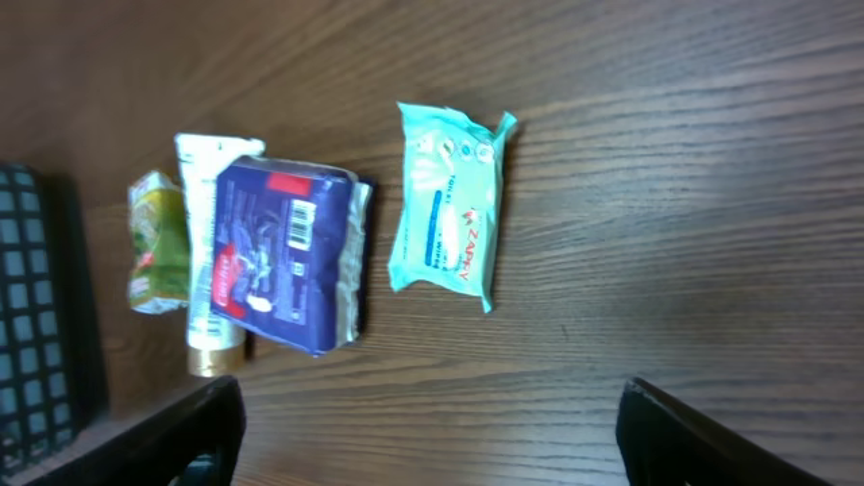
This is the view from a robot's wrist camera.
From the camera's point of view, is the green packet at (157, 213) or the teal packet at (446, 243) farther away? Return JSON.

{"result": "green packet"}

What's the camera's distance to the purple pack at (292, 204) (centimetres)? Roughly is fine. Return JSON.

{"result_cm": 30}

